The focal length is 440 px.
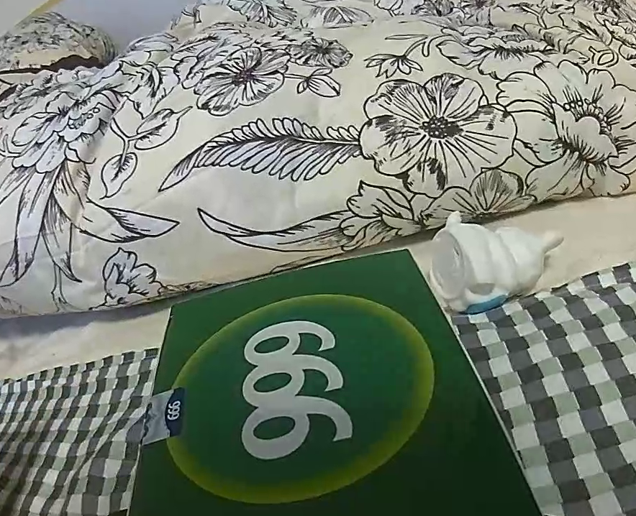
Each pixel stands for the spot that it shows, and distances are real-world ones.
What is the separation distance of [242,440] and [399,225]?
8.91 inches

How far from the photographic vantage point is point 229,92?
0.30 m

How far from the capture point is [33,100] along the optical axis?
1.177 feet

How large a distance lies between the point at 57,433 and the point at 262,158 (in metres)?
0.22

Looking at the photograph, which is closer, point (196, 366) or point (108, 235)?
point (196, 366)

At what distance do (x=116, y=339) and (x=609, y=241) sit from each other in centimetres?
35.4

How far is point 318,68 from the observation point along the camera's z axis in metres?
0.30

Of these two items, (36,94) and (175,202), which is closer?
(175,202)

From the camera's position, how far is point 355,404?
0.08 m

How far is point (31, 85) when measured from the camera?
16.24 inches

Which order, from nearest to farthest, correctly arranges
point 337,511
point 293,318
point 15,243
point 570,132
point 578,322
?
point 337,511
point 293,318
point 578,322
point 570,132
point 15,243

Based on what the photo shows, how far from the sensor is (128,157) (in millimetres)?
298

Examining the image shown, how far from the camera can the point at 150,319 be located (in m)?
0.32

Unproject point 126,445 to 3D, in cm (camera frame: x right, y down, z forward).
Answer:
(-9.8, 9.0, 19.5)

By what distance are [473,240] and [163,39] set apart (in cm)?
36.5

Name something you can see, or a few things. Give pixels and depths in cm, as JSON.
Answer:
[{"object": "folded floral quilt", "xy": [339, 141], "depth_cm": 28.1}, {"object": "small white figurine", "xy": [490, 264], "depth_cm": 20.4}, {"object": "green box", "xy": [324, 429], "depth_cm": 8.0}]

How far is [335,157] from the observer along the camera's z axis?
280mm

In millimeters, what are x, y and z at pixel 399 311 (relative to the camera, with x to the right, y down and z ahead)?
(20, 13, 107)
